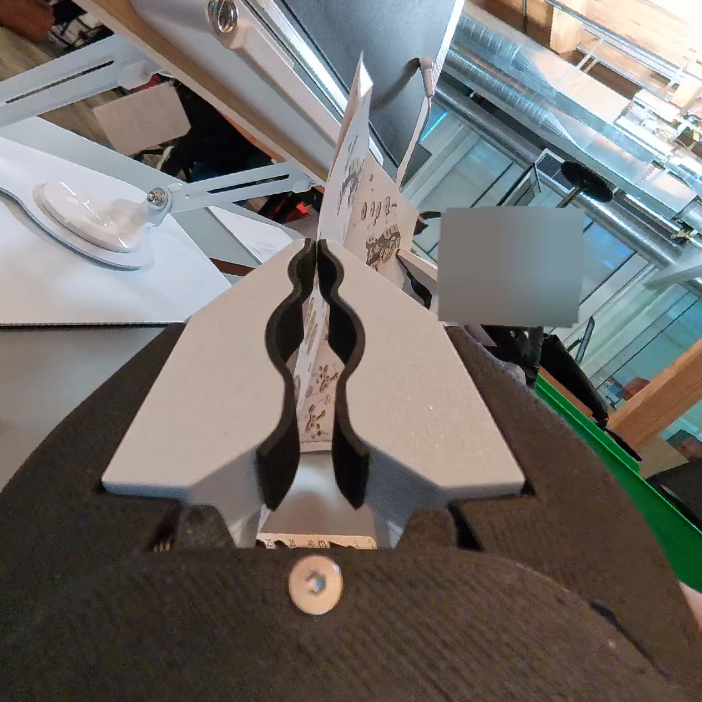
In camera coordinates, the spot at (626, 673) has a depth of 5.2 cm.
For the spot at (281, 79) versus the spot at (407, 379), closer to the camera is the spot at (407, 379).
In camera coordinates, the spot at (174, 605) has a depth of 5.2 cm.
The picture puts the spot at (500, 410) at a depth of 8.0 cm.
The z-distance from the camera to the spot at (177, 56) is 12.6 cm.
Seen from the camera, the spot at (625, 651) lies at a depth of 5.3 cm.
